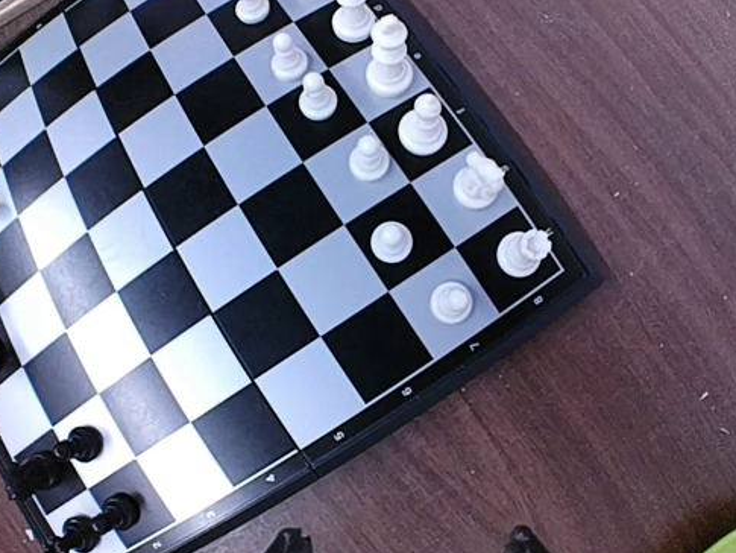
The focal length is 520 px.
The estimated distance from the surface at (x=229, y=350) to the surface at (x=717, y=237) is 23.3 centimetres.
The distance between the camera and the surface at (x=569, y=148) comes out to 22.2 centimetres.
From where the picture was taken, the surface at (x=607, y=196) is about 21.9 centimetres away.
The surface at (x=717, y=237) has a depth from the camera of 21.5 centimetres.
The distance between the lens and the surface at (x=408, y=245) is 19.6 centimetres.
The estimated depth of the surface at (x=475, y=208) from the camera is 20.2 centimetres.
